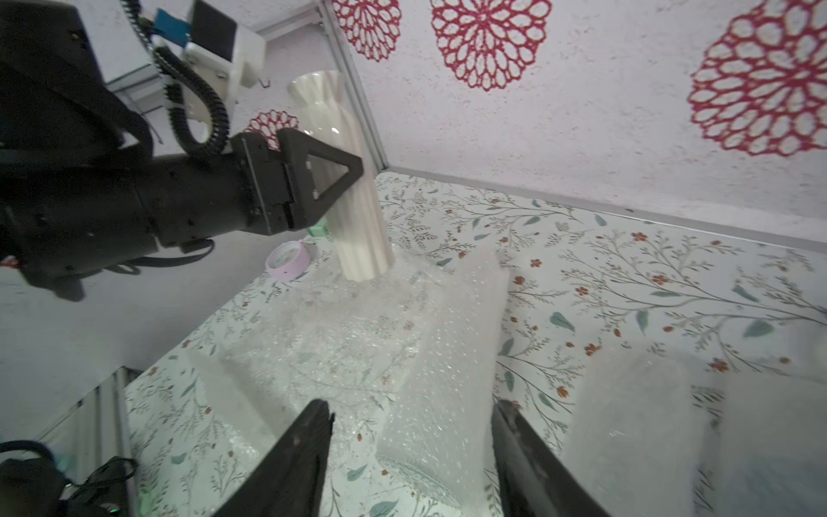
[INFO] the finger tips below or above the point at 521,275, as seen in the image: below
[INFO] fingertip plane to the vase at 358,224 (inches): 7.7
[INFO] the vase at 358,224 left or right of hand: left
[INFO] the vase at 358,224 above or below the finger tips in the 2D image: above
